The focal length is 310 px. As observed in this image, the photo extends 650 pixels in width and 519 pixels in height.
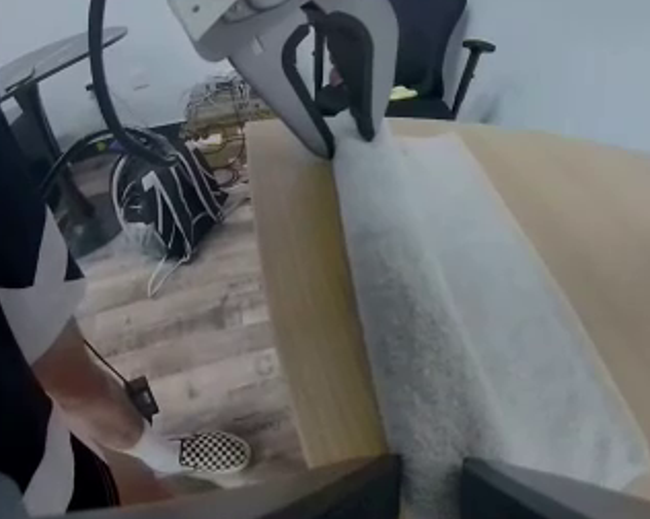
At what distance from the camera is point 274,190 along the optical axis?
219 mm

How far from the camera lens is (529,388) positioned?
115 mm

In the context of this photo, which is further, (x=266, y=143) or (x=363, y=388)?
(x=266, y=143)

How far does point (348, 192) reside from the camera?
19.5 cm

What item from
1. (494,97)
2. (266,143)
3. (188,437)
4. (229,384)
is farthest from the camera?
(494,97)

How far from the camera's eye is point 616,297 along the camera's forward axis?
0.496 feet

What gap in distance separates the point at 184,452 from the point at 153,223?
2.287 ft

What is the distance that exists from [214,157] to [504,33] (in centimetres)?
140.4

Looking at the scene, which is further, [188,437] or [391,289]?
[188,437]

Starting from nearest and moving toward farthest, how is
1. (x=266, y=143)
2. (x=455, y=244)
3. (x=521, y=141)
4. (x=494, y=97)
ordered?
(x=455, y=244)
(x=266, y=143)
(x=521, y=141)
(x=494, y=97)

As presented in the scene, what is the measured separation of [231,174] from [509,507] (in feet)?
5.41

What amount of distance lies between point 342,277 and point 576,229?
199mm

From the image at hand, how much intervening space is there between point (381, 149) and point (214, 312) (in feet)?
3.08

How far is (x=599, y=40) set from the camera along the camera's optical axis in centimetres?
64.0

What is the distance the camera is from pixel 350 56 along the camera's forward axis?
20.4 centimetres

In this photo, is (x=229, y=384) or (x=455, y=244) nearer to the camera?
(x=455, y=244)

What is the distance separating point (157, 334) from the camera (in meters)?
0.99

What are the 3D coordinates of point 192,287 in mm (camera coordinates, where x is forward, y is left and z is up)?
(1109, 461, -86)

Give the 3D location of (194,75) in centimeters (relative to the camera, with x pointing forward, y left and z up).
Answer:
(160.0, 72.4, 95.0)

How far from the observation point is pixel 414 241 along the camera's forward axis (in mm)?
157

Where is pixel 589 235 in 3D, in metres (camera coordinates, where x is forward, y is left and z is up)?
(0.195, -0.212, 0.028)

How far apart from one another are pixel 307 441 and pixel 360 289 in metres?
0.07

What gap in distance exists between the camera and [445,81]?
4.252 ft
